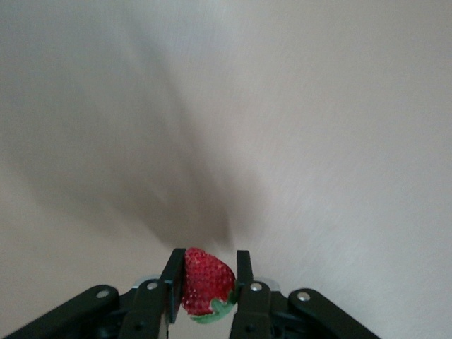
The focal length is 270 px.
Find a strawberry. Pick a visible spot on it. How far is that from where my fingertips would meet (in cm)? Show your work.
Where the fingertips would meet: at (211, 276), depth ≈ 16.4 cm
Strawberry: at (209, 279), depth ≈ 13.1 cm
Ahead = object depth − fingertip depth = 13.1 − 16.4 = -3.3 cm
Right of the fingertips ≈ 0.1 cm
Down from the fingertips ≈ -1.1 cm
Total distance = √(ahead² + right² + down²) = √((-3.3)² + 0.1² + (-1.1)²) = 3.5 cm
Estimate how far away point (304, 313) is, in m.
0.10
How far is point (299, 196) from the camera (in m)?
0.17
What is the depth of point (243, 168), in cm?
16.9
